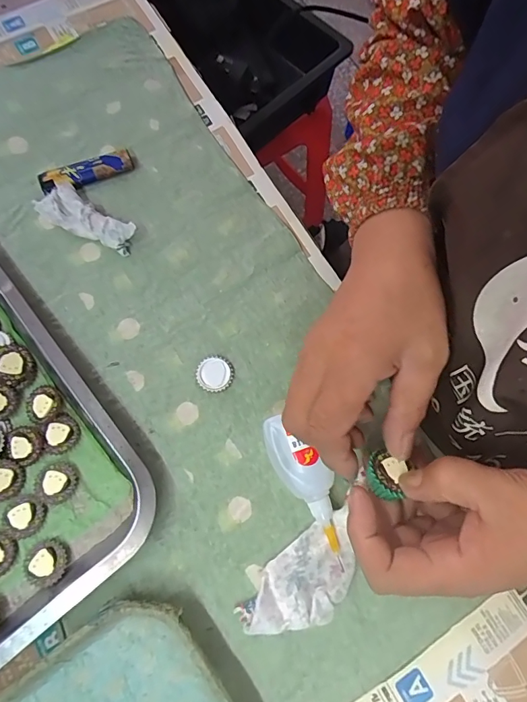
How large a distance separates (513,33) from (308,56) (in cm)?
65.1

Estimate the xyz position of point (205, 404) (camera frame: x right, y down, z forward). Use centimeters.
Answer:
(-4.5, 4.2, 33.8)

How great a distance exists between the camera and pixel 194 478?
321mm

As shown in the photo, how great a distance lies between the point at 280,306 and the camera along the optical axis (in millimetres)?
362

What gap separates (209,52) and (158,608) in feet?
2.537

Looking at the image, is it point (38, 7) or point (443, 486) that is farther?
point (38, 7)

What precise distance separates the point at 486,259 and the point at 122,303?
0.265 metres

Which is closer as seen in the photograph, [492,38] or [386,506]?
[492,38]

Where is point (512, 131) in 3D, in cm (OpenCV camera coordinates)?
(11.2, -9.8, 19.5)

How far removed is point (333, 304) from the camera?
0.919ft

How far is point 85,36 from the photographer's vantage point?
0.419 metres

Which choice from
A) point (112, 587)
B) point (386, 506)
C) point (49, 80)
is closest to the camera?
point (386, 506)

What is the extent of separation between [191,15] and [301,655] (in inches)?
34.34

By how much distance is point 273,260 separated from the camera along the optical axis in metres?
0.373

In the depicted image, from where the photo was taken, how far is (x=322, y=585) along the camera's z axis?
0.299 m

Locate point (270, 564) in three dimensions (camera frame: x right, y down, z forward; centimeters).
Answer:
(0.5, 14.9, 30.2)

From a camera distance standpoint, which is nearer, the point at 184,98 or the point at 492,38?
the point at 492,38

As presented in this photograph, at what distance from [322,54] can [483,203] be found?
0.695 meters

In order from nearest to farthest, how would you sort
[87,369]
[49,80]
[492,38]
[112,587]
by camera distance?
[492,38] < [112,587] < [87,369] < [49,80]

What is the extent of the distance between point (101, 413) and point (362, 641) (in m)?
0.239

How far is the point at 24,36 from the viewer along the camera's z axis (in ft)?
1.396

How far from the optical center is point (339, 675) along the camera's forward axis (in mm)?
291

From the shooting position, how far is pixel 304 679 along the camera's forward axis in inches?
11.42
